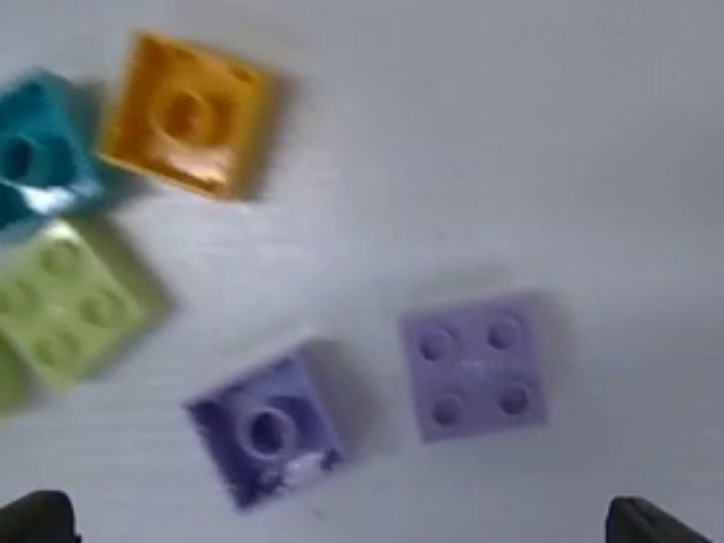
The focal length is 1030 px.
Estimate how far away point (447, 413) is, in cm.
24.9
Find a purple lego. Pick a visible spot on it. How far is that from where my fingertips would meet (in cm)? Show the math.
Where the fingertips would meet: pixel (334, 521), depth ≈ 14.9 cm
Purple lego: pixel (470, 355), depth ≈ 24.5 cm
Forward = object depth - fingertip depth = 24.5 - 14.9 = 9.6 cm
Right of the fingertips ≈ 2.9 cm
Down from the fingertips ≈ -2.7 cm
Straight-line distance = √(forward² + right² + down²) = √(9.6² + 2.9² + (-2.7)²) = 10.4 cm
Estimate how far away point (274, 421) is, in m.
0.252
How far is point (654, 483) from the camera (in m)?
0.265
